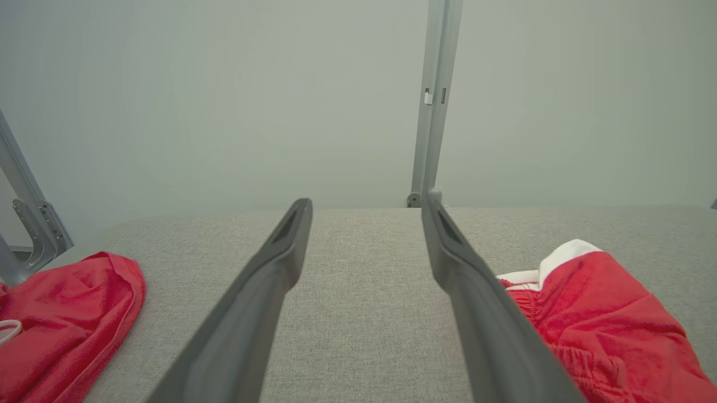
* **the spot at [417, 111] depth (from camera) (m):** 0.63
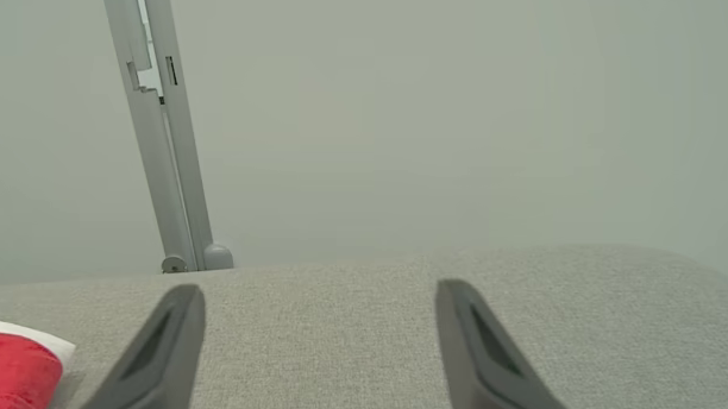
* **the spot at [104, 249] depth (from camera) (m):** 0.78
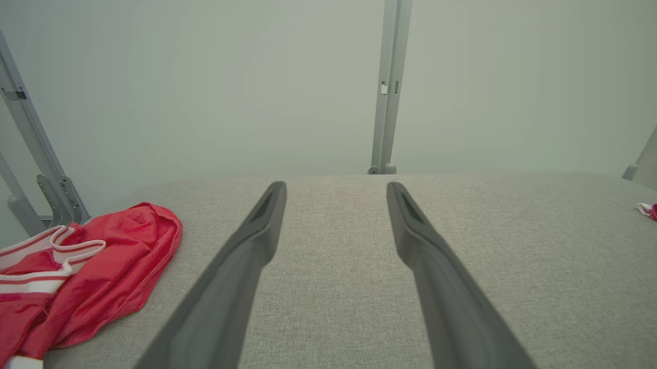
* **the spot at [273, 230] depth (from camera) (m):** 0.08
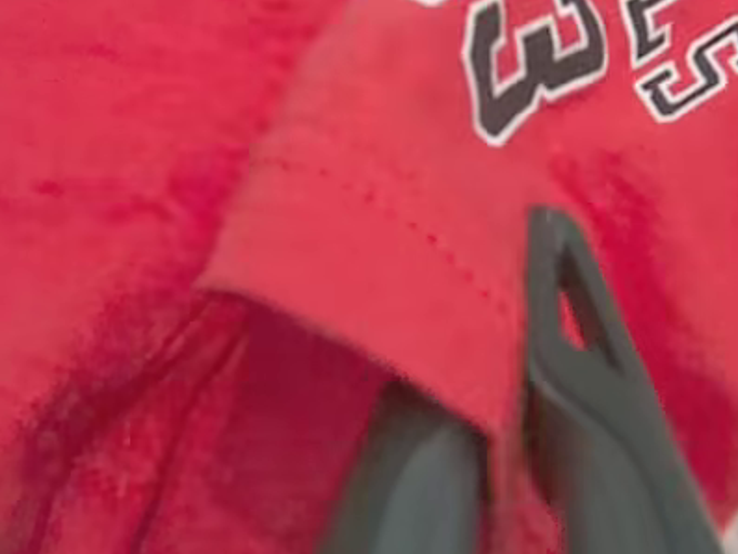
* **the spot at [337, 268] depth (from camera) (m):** 0.08
